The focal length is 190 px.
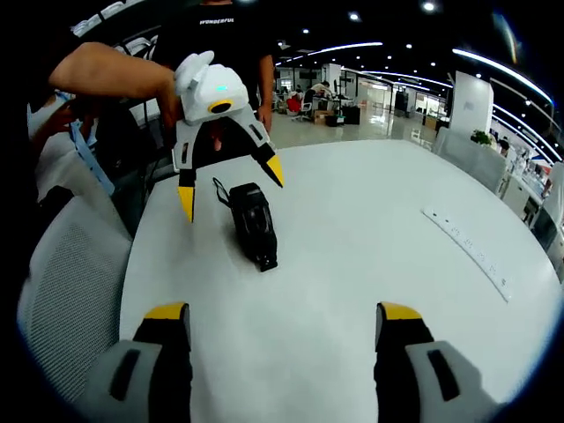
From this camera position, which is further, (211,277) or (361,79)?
(361,79)

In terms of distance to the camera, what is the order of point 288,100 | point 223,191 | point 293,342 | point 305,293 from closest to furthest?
point 293,342 < point 305,293 < point 223,191 < point 288,100

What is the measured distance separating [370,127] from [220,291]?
4.650 metres

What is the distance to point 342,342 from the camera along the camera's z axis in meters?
0.158

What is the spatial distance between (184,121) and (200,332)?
0.252 metres

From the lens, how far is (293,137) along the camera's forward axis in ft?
10.156

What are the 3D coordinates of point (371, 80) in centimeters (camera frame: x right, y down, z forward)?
(274.4, -439.4, 428.0)

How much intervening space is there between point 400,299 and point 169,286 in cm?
30.9

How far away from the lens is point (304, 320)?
0.599ft

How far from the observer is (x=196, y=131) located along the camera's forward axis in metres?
0.194

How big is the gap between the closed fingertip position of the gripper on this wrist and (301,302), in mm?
84

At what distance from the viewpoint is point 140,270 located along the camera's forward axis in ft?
0.749

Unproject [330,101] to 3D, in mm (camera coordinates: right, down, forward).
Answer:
(1121, -2878, 3873)

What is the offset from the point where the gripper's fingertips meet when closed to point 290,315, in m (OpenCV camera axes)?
(0.001, 0.048, 0.062)

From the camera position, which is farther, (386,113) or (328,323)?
(386,113)

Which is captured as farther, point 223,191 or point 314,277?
point 223,191

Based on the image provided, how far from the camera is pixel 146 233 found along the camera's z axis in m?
0.299

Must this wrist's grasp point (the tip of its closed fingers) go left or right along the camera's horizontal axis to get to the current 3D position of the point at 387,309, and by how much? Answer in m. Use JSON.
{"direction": "right", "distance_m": 0.055}

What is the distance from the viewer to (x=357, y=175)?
0.446m

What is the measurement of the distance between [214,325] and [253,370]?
68mm

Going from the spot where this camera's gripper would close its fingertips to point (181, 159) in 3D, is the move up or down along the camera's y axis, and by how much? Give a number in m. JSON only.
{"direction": "up", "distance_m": 0.134}

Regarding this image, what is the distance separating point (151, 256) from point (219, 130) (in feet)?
0.765

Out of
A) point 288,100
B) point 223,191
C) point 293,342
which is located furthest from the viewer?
point 288,100

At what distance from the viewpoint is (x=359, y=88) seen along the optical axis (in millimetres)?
4382

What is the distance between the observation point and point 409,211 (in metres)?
0.326

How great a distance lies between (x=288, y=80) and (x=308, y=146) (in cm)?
600.4

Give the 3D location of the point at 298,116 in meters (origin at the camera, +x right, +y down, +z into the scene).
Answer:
(0.336, -2.681, 4.415)
